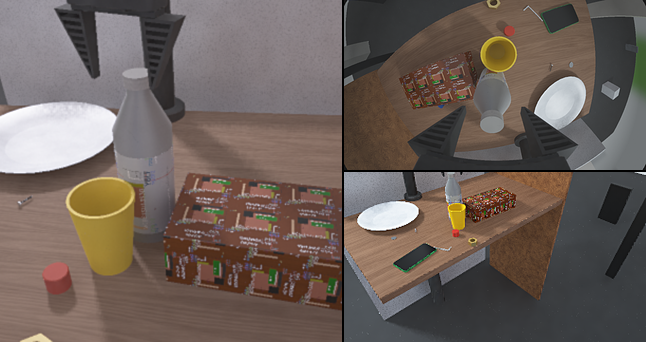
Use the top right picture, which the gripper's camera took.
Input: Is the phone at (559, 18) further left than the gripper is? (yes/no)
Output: no
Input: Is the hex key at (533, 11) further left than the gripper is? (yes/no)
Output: no
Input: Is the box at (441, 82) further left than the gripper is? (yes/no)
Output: yes
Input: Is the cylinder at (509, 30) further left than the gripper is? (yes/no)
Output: no
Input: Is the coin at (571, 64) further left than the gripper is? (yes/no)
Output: no
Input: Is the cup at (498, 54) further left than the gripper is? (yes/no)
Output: no
